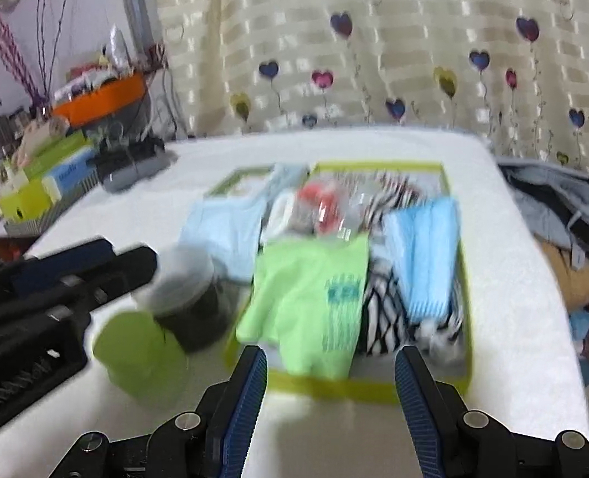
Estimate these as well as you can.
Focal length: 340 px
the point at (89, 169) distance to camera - 0.689 m
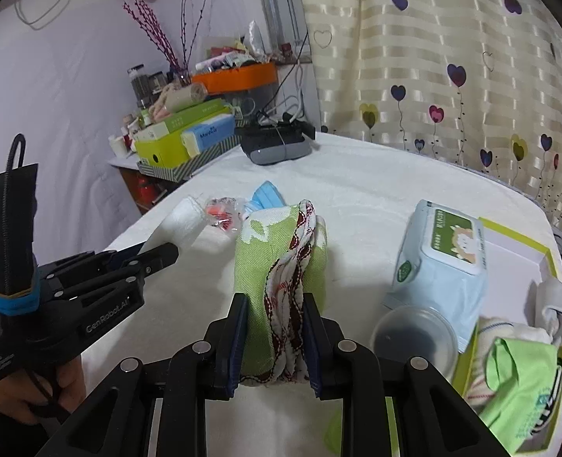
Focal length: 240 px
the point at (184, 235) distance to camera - 0.191 m
